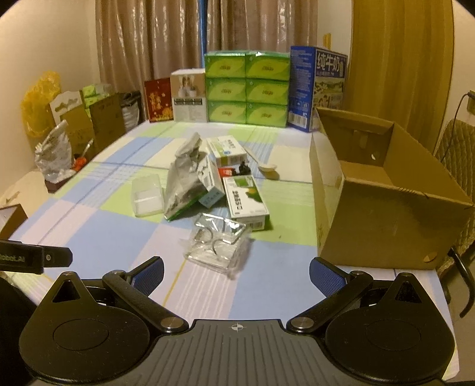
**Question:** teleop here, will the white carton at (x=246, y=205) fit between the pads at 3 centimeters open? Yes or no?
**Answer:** No.

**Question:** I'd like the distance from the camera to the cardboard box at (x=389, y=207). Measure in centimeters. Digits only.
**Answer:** 20.0

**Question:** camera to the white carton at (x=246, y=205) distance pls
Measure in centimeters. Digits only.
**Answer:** 33.0

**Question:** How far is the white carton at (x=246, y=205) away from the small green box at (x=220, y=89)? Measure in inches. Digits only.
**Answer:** 19.4

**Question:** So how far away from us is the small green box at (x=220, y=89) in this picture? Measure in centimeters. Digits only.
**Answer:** 64.5

